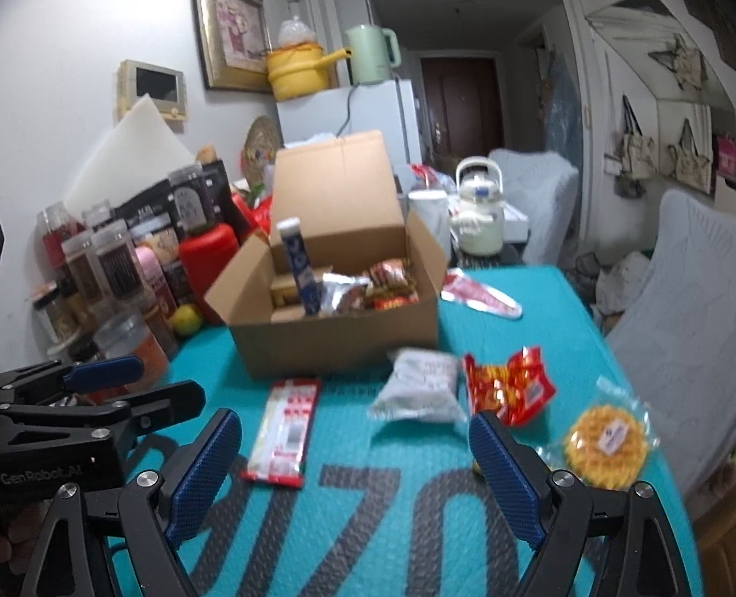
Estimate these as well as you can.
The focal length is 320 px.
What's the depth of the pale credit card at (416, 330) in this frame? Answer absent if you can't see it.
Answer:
absent
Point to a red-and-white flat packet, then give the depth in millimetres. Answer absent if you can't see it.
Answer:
(287, 434), 282 millimeters
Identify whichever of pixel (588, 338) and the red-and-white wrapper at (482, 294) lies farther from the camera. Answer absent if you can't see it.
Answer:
the red-and-white wrapper at (482, 294)
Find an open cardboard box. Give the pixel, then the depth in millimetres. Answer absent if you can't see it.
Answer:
(336, 340), 337 millimeters
